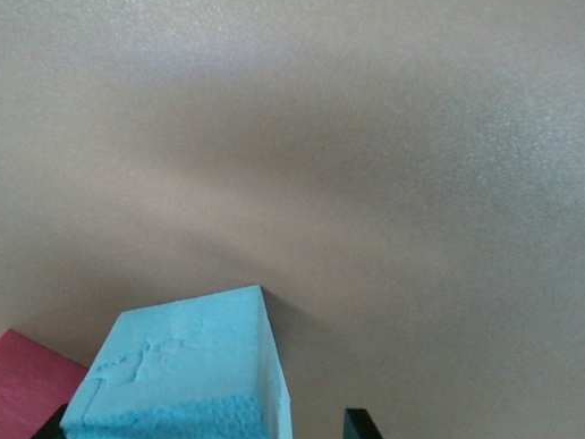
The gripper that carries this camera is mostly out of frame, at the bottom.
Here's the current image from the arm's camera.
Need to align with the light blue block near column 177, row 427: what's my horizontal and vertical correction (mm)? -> Move 8 mm left and 20 mm up.
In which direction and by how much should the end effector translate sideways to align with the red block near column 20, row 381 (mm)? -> About 77 mm left, I think.
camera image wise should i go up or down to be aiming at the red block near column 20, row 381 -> Needs to go up.
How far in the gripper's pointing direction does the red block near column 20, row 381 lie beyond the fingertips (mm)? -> That'd be 9 mm.
